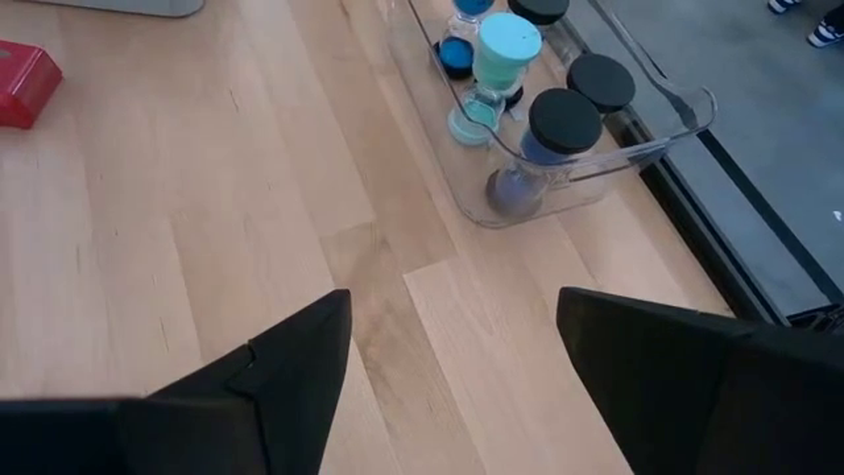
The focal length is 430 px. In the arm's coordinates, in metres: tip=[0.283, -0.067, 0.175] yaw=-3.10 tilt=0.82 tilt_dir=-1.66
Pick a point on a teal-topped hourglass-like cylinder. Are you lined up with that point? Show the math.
Teal-topped hourglass-like cylinder: pixel (508, 48)
Spot straight below the gripper: (396, 393)
Error right in the image ≈ 0.062 m
Error up in the image ≈ 0.209 m
Image right, in the arm's axes = (cos(yaw), sin(yaw)) = (cos(-3.10), sin(-3.10)) = (-0.999, -0.042)
Image up, in the arm's axes = (-sin(yaw), cos(yaw)) = (0.042, -0.999)
Move = error right · image right + error up · image up = 0.062 · (-0.999, -0.042) + 0.209 · (0.042, -0.999) = (-0.053, -0.211) m
New position = tip + move = (0.283, -0.067) + (-0.053, -0.211) = (0.230, -0.278) m
Distance to move = √((-0.053)² + (-0.211)²) = 0.218 m
Lined up (within 0.02 m)? 0.218 ≥ 0.02, so no
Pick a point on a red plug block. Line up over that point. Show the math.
Red plug block: pixel (30, 73)
Spot straight below the gripper: (396, 393)
Error right in the image ≈ -0.272 m
Error up in the image ≈ 0.209 m
Image right, in the arm's axes = (cos(yaw), sin(yaw)) = (cos(-3.10), sin(-3.10)) = (-0.999, -0.042)
Image up, in the arm's axes = (-sin(yaw), cos(yaw)) = (0.042, -0.999)
Move = error right · image right + error up · image up = -0.272 · (-0.999, -0.042) + 0.209 · (0.042, -0.999) = (0.281, -0.197) m
New position = tip + move = (0.283, -0.067) + (0.281, -0.197) = (0.564, -0.264) m
Distance to move = √(0.281² + (-0.197)²) = 0.343 m
Already lined up (within 0.02 m)? 0.343 ≥ 0.02, so no
